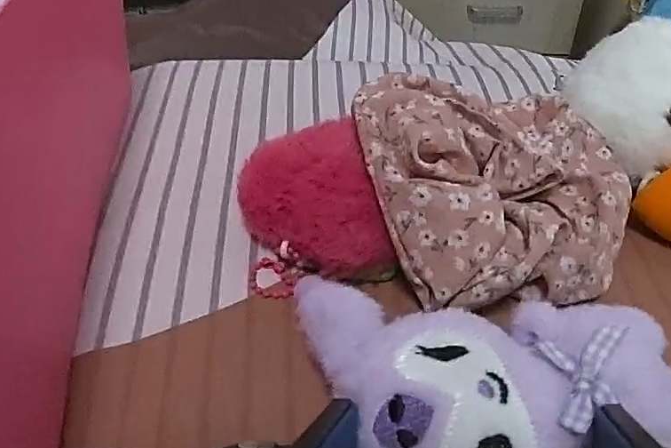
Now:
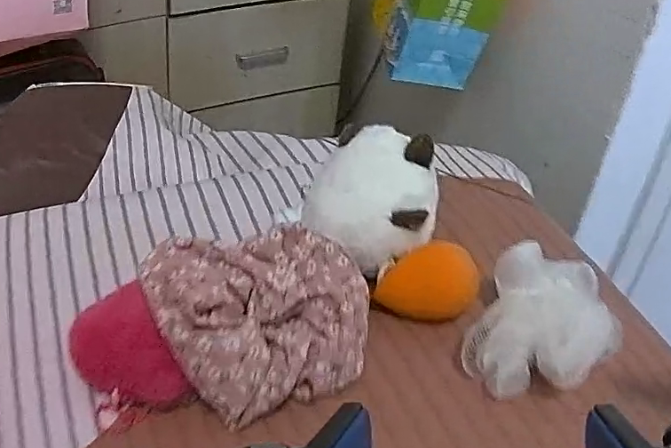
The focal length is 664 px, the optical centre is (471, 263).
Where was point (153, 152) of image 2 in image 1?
[379, 38]
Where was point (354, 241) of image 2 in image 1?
[619, 136]
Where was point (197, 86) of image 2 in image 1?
hidden
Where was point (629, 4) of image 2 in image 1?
out of view
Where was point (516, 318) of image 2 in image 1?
out of view
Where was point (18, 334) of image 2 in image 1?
[179, 171]
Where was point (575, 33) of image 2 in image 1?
out of view
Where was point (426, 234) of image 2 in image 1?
out of view
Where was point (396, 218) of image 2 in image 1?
out of view
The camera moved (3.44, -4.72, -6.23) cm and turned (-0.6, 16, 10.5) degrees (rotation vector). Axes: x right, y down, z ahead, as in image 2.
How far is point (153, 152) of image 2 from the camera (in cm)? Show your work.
Same point in image 1: (379, 38)
Lens distortion: too large to triangulate
Estimated depth ~ 45.7 cm
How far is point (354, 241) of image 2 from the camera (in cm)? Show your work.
Same point in image 1: (619, 136)
Lens distortion: small
Corrected for the turn = (619, 136) rotated by (0.6, -16, -10.5) degrees = (407, 123)
Parallax in y = 123 - 241 = -118 px
Pixels from centre = 123 - 263 = -140 px
Depth = (focal length * move down - pixels from centre * move ahead) / parallax = (664 * (-4.72) - (-140) * (-6.23)) / (-118) = (-3134.08 - 872.2) / (-118) = -4006.28 / (-118) = 34.0 cm
